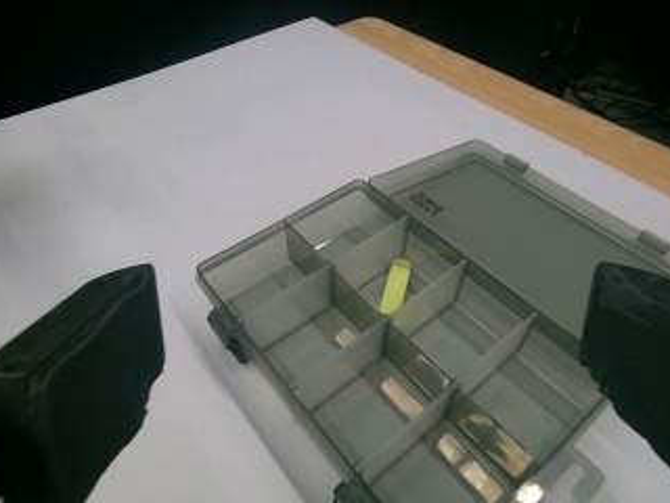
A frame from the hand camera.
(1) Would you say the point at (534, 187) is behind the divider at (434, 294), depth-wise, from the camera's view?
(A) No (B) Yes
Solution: B
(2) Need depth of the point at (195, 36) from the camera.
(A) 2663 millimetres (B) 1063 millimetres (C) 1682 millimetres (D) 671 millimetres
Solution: D
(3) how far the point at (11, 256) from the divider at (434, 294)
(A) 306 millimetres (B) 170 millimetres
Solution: A
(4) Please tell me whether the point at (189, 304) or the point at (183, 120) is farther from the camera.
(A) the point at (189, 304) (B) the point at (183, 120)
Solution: B
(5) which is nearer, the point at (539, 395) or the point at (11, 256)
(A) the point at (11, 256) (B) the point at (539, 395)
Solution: B
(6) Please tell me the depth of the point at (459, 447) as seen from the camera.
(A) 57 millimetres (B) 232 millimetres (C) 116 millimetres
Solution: B
